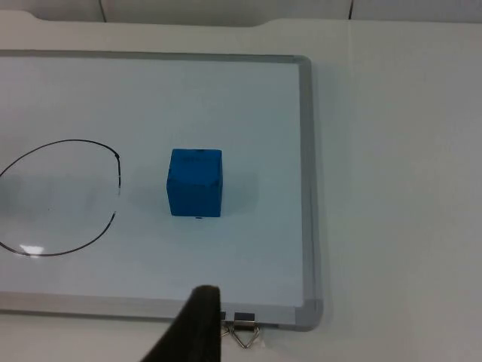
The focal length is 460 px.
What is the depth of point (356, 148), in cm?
52.9
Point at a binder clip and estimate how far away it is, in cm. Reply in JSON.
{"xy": [245, 333], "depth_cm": 39.4}
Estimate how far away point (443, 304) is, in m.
0.404
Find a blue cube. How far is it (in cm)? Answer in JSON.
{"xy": [195, 182], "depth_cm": 42.6}
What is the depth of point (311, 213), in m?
0.467
